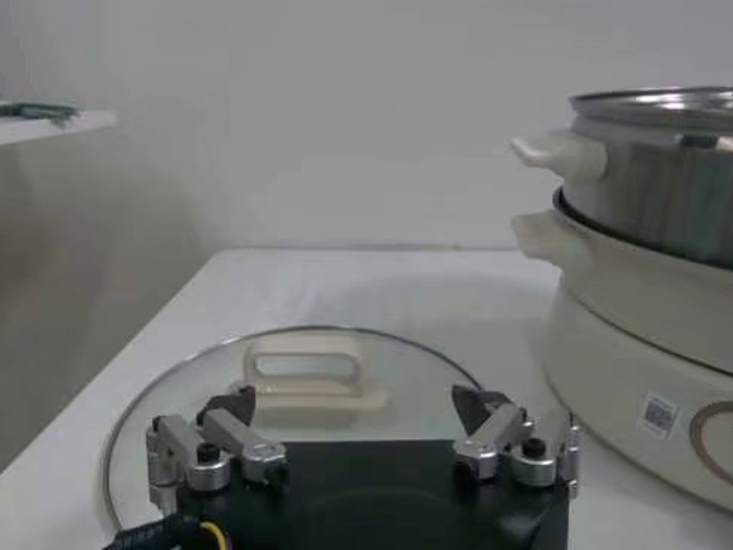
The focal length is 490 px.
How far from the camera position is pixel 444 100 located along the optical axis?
2.166ft

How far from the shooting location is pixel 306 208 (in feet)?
2.37

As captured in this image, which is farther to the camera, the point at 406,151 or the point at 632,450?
the point at 406,151

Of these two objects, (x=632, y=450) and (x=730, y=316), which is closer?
(x=730, y=316)

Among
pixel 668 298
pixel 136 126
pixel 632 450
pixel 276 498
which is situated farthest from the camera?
pixel 136 126

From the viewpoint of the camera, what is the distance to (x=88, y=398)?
1.294ft

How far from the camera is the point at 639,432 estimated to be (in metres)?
0.30

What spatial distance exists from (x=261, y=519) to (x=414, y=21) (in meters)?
0.63

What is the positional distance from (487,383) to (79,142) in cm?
67.1

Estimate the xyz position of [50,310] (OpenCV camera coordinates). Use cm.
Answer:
(-55.5, 6.1, 81.4)

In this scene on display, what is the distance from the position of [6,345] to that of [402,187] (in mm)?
771

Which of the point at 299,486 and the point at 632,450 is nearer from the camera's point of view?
the point at 299,486

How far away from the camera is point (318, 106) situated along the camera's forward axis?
0.67 m

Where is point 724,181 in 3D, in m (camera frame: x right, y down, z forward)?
(0.165, -0.043, 0.242)

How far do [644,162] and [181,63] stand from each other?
60.4 cm

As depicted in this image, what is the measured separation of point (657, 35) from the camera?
2.035 ft

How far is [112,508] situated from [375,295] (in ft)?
1.19

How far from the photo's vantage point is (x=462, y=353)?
18.20 inches

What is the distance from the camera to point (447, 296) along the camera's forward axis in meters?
0.58

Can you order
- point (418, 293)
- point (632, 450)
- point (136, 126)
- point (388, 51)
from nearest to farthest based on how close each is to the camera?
point (632, 450) < point (418, 293) < point (388, 51) < point (136, 126)

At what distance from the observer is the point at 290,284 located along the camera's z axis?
24.33 inches

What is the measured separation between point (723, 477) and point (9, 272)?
0.96m

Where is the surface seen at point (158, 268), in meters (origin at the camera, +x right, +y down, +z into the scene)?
(-0.337, -0.011, 0.773)
